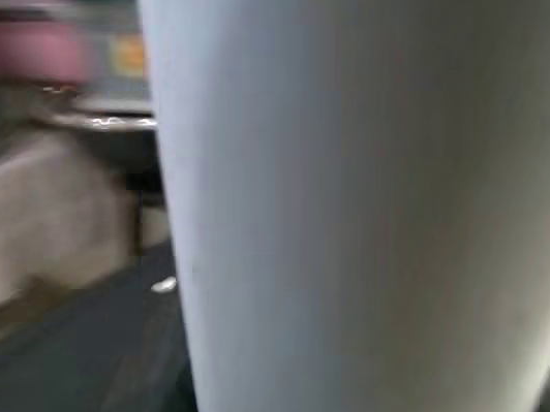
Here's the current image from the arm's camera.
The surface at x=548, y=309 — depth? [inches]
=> approximately 2.2 in
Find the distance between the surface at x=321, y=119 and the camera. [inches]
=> approximately 1.8 in
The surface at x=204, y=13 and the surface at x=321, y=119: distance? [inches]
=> approximately 0.7 in
